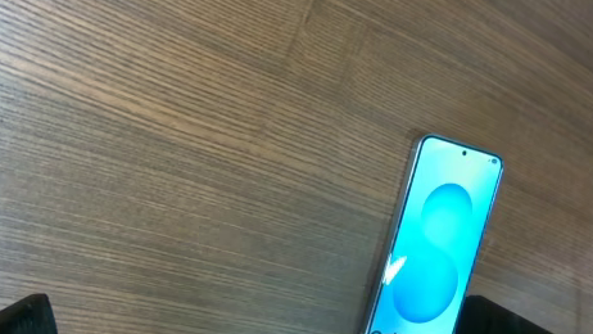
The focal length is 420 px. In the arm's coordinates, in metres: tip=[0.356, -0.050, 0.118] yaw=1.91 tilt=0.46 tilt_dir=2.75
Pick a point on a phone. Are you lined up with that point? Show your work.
Phone: pixel (456, 172)
Where the gripper would land: (179, 203)
Offset right in the picture ≈ 0.174 m
Offset up in the picture ≈ 0.012 m
Picture right, in the arm's axes = (cos(yaw), sin(yaw)) = (cos(1.91), sin(1.91)) = (-0.333, 0.943)
Picture up, in the arm's axes = (-sin(yaw), cos(yaw)) = (-0.943, -0.333)
Move = offset right × picture right + offset up × picture up = 0.174 × (-0.333, 0.943) + 0.012 × (-0.943, -0.333) = (-0.069, 0.160) m
New position = tip + move = (0.356, -0.050) + (-0.069, 0.160) = (0.287, 0.110) m
Length of the move = √((-0.069)² + 0.160²) = 0.174 m
Lined up (within 0.02 m)? 0.174 ≥ 0.02, so no
